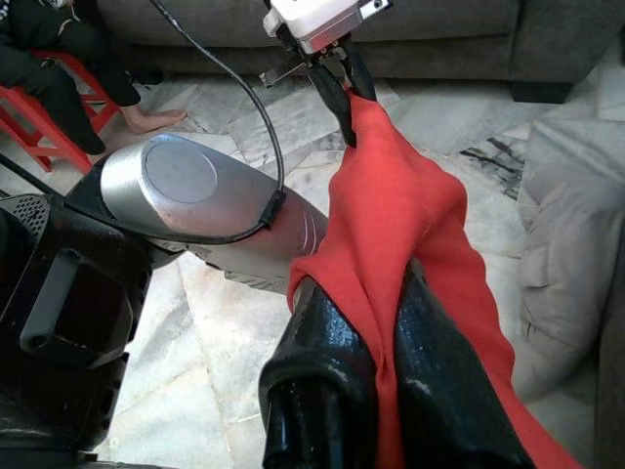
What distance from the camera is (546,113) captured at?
100.9cm

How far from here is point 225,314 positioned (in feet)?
3.337

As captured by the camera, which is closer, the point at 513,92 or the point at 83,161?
the point at 513,92

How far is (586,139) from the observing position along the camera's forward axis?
0.937 metres

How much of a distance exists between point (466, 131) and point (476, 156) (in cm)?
9.5

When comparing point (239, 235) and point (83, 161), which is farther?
point (83, 161)

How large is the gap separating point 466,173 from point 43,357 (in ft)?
3.197

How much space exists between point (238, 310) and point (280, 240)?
0.743 m

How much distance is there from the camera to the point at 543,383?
64.4 centimetres

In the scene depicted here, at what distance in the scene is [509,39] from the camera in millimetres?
915

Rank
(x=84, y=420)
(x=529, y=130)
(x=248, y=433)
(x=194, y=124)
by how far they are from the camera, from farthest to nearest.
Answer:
(x=194, y=124) → (x=529, y=130) → (x=248, y=433) → (x=84, y=420)

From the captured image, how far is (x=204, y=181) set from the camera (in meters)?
0.280

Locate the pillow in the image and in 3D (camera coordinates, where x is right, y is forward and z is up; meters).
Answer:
(571, 264), at (0.408, 0.613, -0.052)

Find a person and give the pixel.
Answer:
(59,49)

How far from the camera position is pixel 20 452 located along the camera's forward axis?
0.187 m

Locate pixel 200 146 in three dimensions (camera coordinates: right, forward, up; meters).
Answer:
(-0.081, 0.290, 0.062)

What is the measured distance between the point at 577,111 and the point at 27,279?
1178mm

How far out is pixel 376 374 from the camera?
0.059 meters

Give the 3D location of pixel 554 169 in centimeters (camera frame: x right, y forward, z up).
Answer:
(55.2, 88.8, 13.9)
